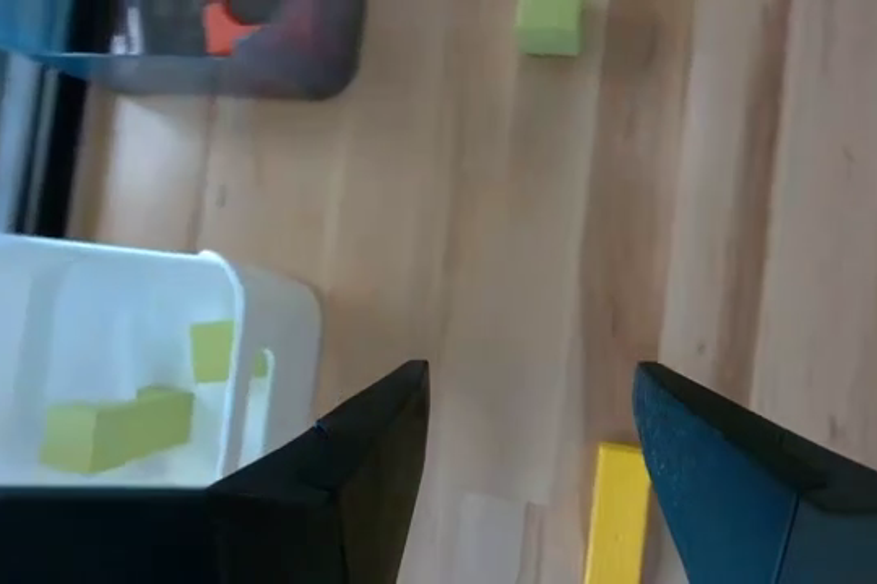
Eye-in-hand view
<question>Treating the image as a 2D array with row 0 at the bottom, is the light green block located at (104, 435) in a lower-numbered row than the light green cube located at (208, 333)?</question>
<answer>Yes.</answer>
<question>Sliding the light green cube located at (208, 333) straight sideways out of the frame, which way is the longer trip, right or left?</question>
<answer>Right.</answer>
